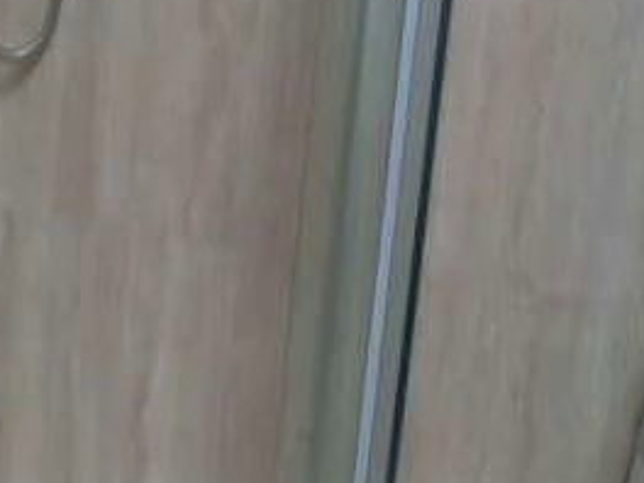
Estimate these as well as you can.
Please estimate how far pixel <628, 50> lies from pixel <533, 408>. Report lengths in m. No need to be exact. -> ~0.36 m
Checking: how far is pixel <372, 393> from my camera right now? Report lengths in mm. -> ~647 mm
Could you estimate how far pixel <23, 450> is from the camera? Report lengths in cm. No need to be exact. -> ~101 cm
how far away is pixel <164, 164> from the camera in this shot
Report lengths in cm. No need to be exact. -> ~101 cm
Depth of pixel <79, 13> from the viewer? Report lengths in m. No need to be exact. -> ~0.99 m
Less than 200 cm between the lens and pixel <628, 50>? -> Yes
